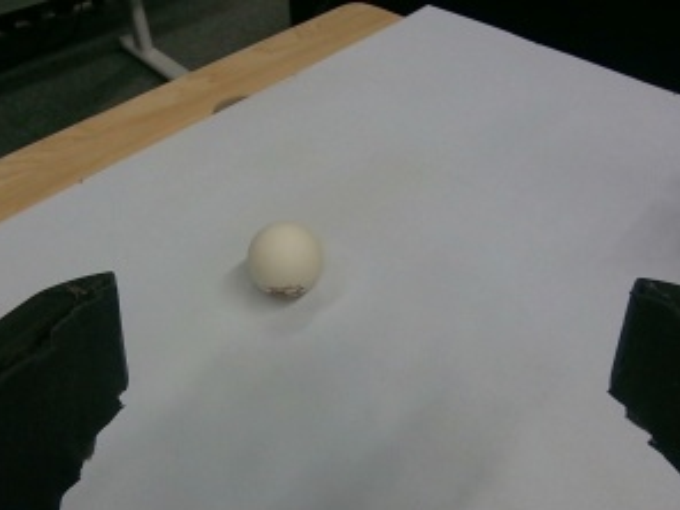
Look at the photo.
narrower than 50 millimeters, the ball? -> yes
